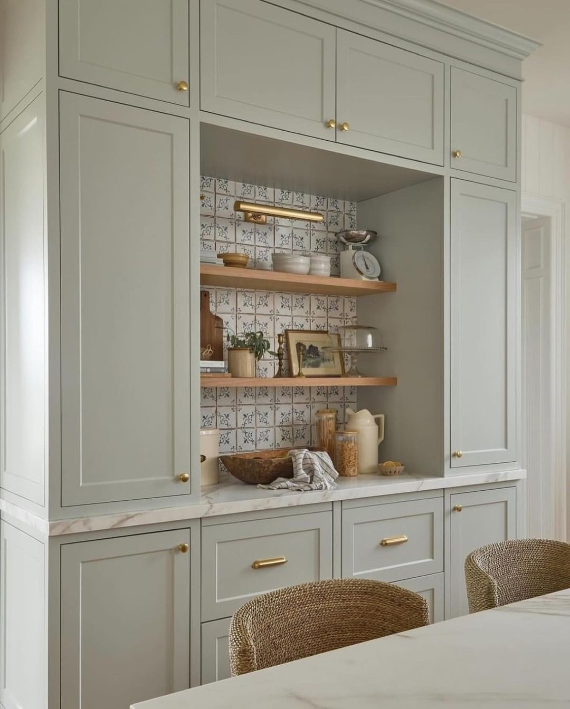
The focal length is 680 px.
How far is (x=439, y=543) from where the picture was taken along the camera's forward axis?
2.80m

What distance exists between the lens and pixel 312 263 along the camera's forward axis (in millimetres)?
2855

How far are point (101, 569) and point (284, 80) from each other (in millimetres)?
1733

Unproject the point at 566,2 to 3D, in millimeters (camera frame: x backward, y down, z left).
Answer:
(-2832, -1469, -1175)

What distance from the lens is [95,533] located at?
199 cm

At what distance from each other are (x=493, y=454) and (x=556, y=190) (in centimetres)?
204

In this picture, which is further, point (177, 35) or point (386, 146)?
point (386, 146)

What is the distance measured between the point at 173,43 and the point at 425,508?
1.96 metres

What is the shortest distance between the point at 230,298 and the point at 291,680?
2003 millimetres

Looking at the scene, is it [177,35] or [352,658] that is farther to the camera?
[177,35]

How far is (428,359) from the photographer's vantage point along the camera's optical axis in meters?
2.89

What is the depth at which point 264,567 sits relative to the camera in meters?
2.34

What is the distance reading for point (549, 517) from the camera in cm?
417

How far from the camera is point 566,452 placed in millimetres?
4238

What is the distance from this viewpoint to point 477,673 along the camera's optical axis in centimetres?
105

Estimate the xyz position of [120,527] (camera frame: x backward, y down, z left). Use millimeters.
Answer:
(-2021, 517, 490)

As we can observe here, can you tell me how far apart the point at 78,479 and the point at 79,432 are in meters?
0.14

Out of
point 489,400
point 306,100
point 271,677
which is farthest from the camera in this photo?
point 489,400

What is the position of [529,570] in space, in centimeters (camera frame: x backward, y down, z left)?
(-179, 57, -64)

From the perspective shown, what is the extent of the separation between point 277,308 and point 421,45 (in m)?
1.23

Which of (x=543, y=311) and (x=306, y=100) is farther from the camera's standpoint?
(x=543, y=311)

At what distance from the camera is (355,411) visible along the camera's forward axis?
10.6 feet

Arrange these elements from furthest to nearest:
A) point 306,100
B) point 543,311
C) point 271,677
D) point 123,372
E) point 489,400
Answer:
point 543,311, point 489,400, point 306,100, point 123,372, point 271,677
